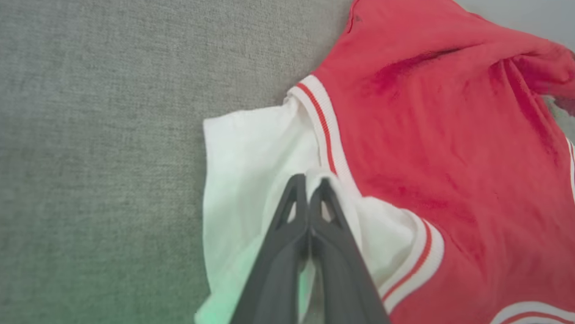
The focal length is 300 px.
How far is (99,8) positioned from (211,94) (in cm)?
5.9

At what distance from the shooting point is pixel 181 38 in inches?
5.46

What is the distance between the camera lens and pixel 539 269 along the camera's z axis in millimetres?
200

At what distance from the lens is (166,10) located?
141 millimetres

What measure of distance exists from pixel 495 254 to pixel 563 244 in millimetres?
102

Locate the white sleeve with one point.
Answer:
(240, 166)

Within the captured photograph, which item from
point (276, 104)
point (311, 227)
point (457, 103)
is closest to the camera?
point (311, 227)

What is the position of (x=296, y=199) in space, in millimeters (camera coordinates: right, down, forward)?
(3, 11, 89)

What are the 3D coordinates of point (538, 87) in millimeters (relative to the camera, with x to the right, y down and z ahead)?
(265, -78, 288)

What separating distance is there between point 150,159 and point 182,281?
0.05 metres

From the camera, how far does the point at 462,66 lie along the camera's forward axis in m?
0.21

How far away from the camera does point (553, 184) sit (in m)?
0.25

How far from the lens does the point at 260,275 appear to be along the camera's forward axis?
0.220 feet

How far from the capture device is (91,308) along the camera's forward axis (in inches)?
4.00

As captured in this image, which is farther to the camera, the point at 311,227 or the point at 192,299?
the point at 192,299

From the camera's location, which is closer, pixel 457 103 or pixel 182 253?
pixel 182 253

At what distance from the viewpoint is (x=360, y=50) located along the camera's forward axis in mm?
179
